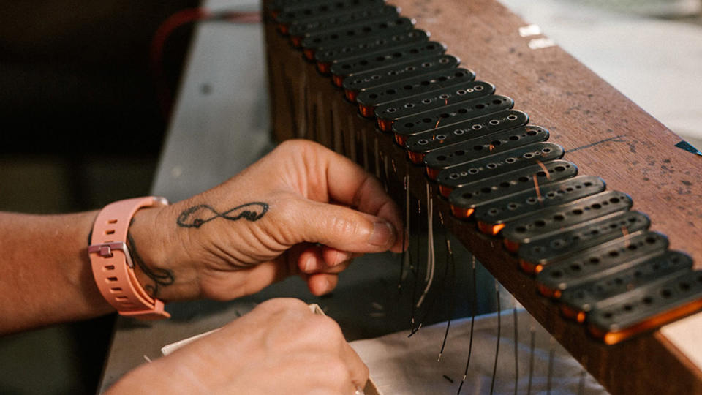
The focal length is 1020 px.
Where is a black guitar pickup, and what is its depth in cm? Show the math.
Position in the image: (580, 239)
Edge pixels: (520, 260), (646, 216)
Apparent size = sqrt((646 - 520)^2 + (260 - 216)^2) = 133 px
Physical size ≈ 5.9 cm
Distance = focal length * physical size / apparent size = 1020 * 5.9 / 133 = 45.2 cm
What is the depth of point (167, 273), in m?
0.573
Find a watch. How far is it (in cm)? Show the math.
Position in the image: (120, 260)
Edge pixels: (114, 202), (130, 316)
Apparent size = sqrt((130 - 114)^2 + (316 - 202)^2) = 115 px
Physical size ≈ 6.4 cm
Distance = focal length * physical size / apparent size = 1020 * 6.4 / 115 = 56.8 cm
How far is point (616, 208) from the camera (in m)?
0.466
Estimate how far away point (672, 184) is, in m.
0.490
